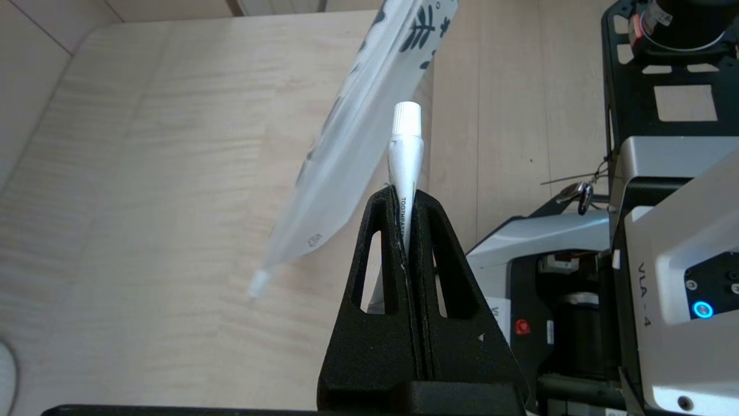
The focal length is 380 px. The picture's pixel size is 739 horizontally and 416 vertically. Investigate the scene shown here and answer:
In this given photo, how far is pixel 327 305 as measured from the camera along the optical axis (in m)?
0.247

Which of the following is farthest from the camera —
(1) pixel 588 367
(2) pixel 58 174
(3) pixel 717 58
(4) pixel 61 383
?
(1) pixel 588 367

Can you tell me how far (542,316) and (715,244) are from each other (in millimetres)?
439

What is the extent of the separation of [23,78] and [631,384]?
647 millimetres

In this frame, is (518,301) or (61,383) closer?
(61,383)

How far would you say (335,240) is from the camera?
0.865 ft

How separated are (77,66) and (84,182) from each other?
14.3 cm

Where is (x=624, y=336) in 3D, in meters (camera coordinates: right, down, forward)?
(0.268, 0.130, 0.394)

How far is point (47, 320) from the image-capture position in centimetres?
27.0

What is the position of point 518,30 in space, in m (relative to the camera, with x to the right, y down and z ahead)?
(0.489, -0.607, 1.237)

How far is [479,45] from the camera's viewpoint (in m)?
1.227

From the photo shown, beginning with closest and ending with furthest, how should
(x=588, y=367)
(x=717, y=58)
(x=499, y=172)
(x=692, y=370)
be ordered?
1. (x=692, y=370)
2. (x=717, y=58)
3. (x=588, y=367)
4. (x=499, y=172)

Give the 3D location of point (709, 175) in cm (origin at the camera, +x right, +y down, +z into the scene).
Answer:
(25.1, -2.8, 27.5)

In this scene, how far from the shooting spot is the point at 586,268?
789mm

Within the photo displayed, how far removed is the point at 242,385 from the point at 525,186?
96.7 centimetres

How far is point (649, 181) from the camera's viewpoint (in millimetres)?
402

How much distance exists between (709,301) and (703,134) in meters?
0.181

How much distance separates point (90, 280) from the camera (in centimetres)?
27.8

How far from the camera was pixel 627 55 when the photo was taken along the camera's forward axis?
467 millimetres

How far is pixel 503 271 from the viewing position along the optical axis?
733 mm

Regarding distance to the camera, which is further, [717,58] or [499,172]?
[499,172]

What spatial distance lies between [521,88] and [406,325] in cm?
124.0

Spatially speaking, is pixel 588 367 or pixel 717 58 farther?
pixel 588 367
